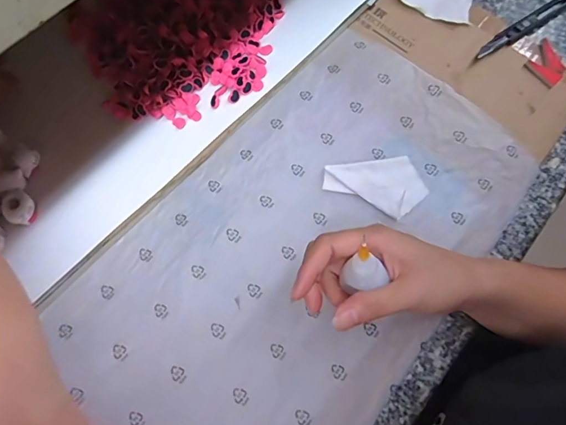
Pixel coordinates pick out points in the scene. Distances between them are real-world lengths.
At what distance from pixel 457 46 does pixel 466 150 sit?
119 mm

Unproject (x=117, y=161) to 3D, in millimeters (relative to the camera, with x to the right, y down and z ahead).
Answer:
(-138, -44, 348)

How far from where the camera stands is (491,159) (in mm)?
361

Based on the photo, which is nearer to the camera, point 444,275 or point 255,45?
point 444,275

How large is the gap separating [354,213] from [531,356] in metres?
0.157

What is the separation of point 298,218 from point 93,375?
7.38 inches

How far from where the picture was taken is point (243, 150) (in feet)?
1.186

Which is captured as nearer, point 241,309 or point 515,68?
point 241,309

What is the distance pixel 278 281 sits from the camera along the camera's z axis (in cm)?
33.3

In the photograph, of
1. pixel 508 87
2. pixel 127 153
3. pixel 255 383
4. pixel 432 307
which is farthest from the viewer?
pixel 508 87

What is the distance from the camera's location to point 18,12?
0.462ft

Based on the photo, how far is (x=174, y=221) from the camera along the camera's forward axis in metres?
0.345

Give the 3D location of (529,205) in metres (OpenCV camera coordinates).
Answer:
(0.216, -0.007, 0.374)

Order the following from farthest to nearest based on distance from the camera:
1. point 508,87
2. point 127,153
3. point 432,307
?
point 508,87
point 127,153
point 432,307

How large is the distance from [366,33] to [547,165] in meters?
0.209

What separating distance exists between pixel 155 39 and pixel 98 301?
0.728 feet

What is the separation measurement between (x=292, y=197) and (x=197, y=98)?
120mm

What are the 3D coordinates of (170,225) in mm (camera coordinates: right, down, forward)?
(-92, 9, 344)

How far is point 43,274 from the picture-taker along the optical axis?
1.043 ft

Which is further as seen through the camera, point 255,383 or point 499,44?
point 499,44

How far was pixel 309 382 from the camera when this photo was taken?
31.3cm

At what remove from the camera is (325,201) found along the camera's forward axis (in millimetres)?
353

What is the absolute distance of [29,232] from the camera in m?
0.327
